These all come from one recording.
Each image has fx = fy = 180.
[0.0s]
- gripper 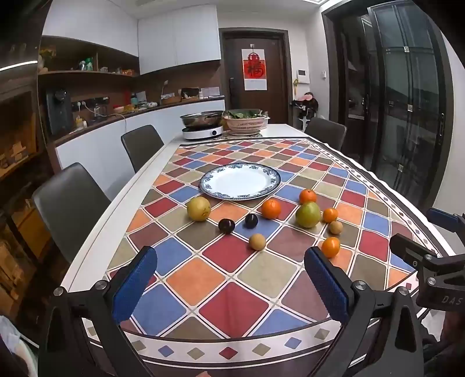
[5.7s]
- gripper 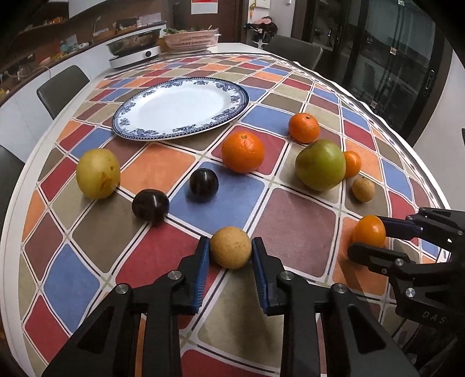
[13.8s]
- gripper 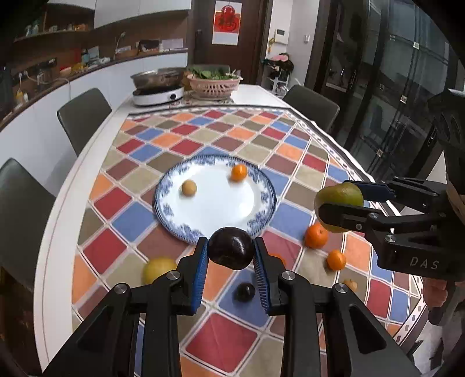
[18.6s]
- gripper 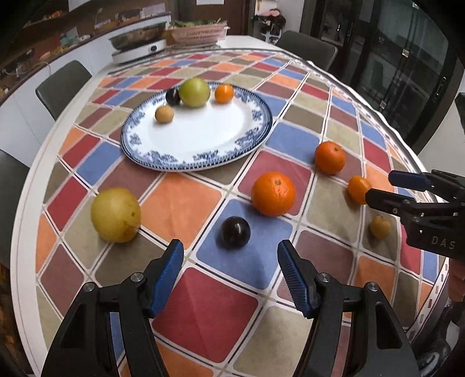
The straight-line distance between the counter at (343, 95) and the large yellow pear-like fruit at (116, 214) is 0.526 meters.
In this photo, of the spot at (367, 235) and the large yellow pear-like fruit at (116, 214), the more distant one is the spot at (367, 235).
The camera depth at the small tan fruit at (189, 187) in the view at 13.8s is 0.306 meters.
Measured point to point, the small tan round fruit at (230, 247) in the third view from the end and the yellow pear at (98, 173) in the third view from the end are 0.125 meters apart.
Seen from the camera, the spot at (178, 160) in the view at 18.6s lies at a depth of 0.183 meters.
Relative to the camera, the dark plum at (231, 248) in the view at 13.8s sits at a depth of 0.104 meters.
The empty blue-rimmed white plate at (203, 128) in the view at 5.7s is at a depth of 0.190 meters.
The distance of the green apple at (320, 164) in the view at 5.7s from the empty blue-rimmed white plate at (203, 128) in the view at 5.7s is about 0.130 meters.
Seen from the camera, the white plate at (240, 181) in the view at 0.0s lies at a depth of 0.488 meters.
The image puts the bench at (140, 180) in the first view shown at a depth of 0.568 meters.
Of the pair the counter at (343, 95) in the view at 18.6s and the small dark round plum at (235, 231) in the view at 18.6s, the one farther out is the counter.
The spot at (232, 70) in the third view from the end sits 0.378 meters from the camera.
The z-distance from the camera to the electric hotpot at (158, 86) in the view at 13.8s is 0.593 meters.
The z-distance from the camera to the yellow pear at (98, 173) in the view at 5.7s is 0.121 meters.
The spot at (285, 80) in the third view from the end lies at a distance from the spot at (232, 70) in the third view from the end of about 0.137 meters.
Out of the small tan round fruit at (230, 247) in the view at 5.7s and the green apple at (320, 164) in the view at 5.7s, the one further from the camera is the green apple.
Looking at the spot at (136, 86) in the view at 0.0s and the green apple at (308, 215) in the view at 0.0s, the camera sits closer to the green apple at (308, 215) in the view at 0.0s.
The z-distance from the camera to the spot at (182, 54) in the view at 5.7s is 0.559 meters.
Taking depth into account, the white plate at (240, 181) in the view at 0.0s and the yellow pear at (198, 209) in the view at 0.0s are 0.188 meters apart.
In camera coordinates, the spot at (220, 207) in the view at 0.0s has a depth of 0.399 meters.
